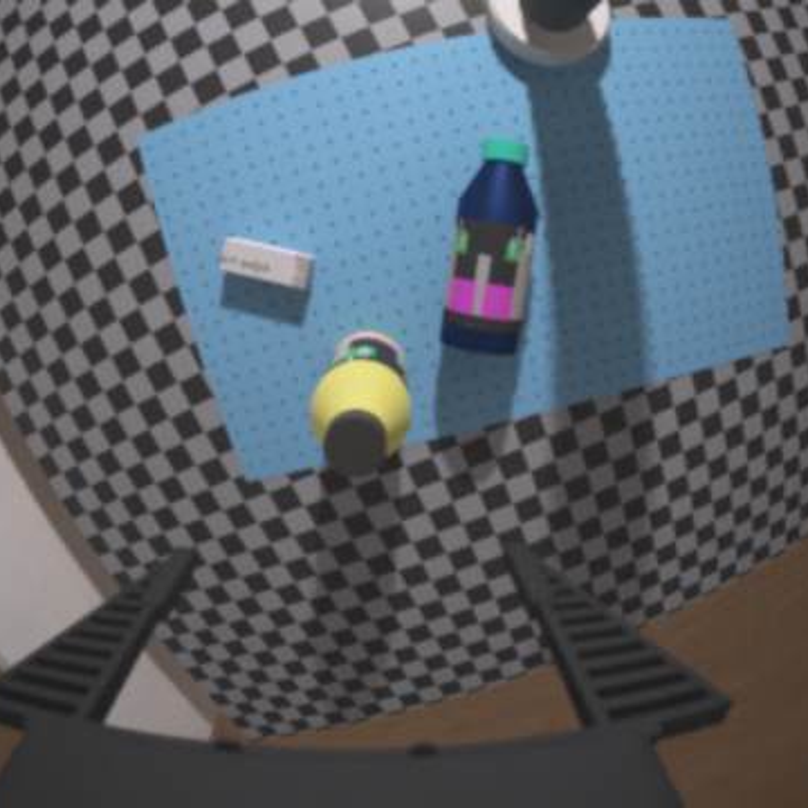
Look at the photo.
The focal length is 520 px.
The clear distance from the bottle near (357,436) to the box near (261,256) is 4.6 cm.
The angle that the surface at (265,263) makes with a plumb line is 90 degrees.
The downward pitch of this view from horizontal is 72 degrees.
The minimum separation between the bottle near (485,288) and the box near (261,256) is 9.1 cm.
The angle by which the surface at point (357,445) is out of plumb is 90 degrees.
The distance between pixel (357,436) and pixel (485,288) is 13.2 cm.
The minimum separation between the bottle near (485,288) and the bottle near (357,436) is 2.8 cm.
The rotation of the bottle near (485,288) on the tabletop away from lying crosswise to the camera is 82 degrees.
